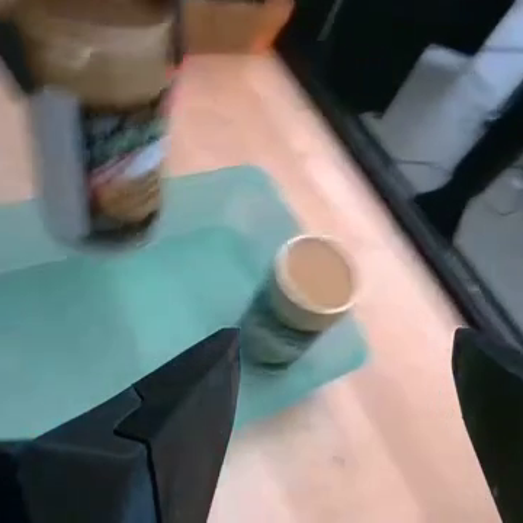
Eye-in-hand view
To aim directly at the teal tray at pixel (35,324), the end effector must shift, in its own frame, down.
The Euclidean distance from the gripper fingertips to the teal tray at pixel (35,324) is 11 inches.
